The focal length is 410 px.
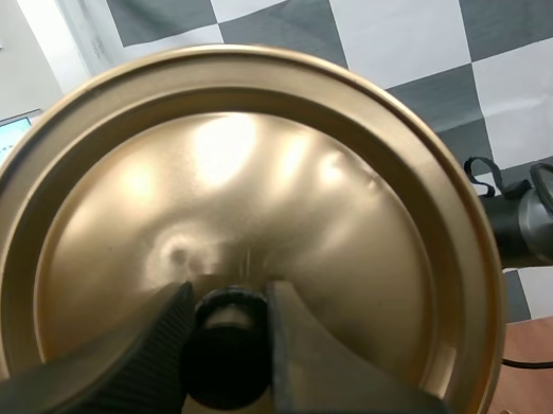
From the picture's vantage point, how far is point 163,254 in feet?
0.46

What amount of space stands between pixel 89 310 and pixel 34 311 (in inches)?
0.78

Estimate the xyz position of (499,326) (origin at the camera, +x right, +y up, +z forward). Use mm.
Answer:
(73, -39, 135)

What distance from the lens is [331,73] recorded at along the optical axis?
0.14 metres

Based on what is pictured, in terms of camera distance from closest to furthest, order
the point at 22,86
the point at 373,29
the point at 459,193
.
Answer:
the point at 459,193
the point at 373,29
the point at 22,86

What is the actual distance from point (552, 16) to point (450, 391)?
22.16 inches

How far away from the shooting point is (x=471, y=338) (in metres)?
0.14

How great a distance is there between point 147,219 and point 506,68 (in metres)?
0.57

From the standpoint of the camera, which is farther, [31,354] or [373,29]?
[373,29]

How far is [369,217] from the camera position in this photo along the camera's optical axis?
0.14 m

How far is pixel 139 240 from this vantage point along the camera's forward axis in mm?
142

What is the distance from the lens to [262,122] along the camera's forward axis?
0.14 metres

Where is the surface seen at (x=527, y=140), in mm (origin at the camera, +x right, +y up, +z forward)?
(349, 93, 567)

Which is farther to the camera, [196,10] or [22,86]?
[22,86]

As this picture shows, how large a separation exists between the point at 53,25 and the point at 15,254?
3.24 m

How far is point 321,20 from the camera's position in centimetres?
56.6

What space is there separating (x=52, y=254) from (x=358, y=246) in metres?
0.11

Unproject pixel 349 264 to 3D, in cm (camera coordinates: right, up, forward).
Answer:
(2.5, -1.9, 14.1)

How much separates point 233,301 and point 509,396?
55.1cm

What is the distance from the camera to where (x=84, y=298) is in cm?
14.3

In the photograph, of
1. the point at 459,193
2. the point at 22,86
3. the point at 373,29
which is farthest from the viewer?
the point at 22,86

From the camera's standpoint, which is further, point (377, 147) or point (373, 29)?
point (373, 29)

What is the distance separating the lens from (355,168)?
0.14 meters
